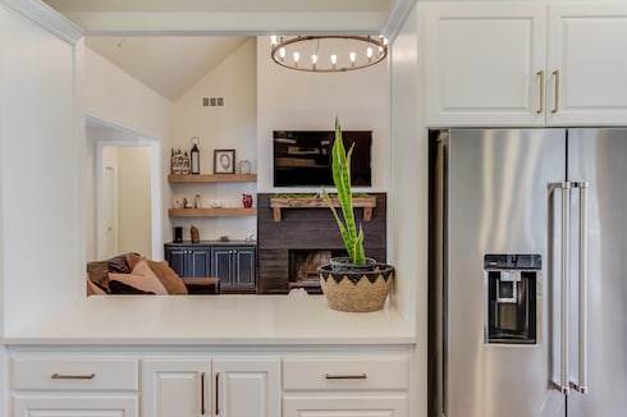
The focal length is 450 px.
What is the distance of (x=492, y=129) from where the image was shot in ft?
5.48

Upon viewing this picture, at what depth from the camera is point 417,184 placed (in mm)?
1795

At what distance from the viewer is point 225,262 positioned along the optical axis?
251 inches

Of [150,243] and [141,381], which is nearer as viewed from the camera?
[141,381]

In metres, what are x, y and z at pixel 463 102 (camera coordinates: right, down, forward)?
(0.58, -0.41, 1.75)

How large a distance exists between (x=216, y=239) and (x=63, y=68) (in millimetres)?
4797

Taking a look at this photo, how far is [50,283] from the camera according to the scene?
6.84ft

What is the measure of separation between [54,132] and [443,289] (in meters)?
1.90

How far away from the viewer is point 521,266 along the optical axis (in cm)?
166

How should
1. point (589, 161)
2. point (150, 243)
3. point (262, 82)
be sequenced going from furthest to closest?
point (150, 243), point (262, 82), point (589, 161)

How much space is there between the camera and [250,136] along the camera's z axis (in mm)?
6910

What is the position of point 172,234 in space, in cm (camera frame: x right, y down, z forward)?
(-213, 39, 673)

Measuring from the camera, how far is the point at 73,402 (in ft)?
5.71

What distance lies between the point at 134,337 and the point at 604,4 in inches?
87.3

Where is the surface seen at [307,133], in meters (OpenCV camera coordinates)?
(-0.08, -0.99, 5.94)

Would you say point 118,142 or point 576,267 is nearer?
point 576,267

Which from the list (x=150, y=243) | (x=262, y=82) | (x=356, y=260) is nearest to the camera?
(x=356, y=260)

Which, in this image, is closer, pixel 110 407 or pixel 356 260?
pixel 110 407

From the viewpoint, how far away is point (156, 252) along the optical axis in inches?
247

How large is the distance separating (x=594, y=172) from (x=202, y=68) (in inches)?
233

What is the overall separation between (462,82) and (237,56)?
18.7 ft

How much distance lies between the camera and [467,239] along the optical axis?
65.4 inches

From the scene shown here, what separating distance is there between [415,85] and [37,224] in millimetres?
1733
